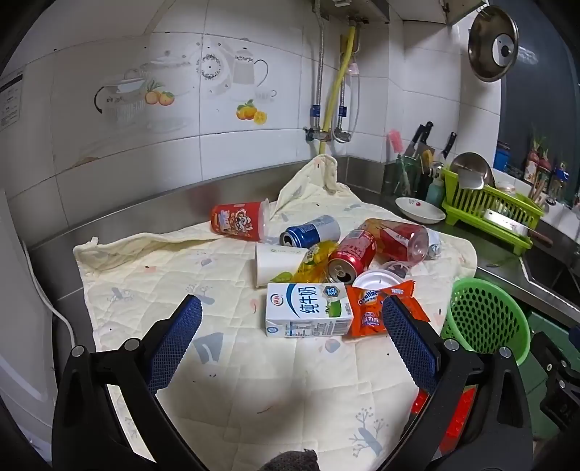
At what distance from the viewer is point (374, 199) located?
77.9 cm

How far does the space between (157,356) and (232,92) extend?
54.1 centimetres

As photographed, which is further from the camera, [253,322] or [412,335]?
[253,322]

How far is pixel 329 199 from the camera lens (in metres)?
0.716

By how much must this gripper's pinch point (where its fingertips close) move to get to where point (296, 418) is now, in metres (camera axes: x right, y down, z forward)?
(0.005, 0.156, 0.042)

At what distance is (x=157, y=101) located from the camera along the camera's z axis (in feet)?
1.057

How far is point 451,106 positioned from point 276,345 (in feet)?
3.577

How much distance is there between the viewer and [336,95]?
636mm

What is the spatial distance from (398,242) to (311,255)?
0.513 feet

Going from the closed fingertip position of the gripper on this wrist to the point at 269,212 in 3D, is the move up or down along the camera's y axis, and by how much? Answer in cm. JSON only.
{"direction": "up", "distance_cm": 8.5}

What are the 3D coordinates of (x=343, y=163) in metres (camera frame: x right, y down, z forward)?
(0.216, -0.291, 0.879)

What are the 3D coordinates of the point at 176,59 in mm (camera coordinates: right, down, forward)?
(-233, -354, 303)

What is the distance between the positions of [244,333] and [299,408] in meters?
0.124

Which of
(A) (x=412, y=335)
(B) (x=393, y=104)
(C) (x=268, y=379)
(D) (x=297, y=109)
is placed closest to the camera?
(A) (x=412, y=335)

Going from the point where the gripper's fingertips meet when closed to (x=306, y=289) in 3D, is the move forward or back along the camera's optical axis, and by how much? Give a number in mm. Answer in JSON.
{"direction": "forward", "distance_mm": 161}

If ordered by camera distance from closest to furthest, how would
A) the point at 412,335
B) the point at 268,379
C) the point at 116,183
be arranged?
1. the point at 412,335
2. the point at 268,379
3. the point at 116,183

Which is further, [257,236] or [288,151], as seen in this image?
[288,151]

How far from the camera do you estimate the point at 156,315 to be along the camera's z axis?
274 mm

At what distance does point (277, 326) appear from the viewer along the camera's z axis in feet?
0.835

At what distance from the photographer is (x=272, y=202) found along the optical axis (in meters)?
0.632

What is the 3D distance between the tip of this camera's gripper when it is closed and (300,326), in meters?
0.150

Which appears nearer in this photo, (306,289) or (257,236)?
(306,289)

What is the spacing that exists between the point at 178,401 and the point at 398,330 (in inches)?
9.26

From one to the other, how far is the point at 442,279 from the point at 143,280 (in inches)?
22.60

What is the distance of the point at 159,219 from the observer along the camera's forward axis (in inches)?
15.94

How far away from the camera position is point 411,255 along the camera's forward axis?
0.342 m

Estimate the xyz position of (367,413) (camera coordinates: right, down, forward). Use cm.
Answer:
(8.3, 19.5, 17.4)
